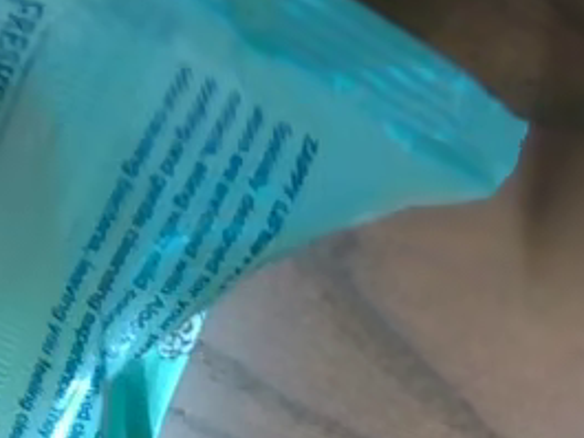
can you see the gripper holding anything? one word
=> No
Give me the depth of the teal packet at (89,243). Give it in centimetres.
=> approximately 6.8 cm
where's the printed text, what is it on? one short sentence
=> The dark printed text is on the teal packet.
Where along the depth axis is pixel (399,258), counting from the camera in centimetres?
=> approximately 12.8 cm
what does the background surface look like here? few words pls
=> blurry brownish surface with darker lines
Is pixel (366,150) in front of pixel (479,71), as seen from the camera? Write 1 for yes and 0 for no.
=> 1
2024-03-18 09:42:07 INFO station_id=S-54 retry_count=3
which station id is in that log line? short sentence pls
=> The station id is S-54.
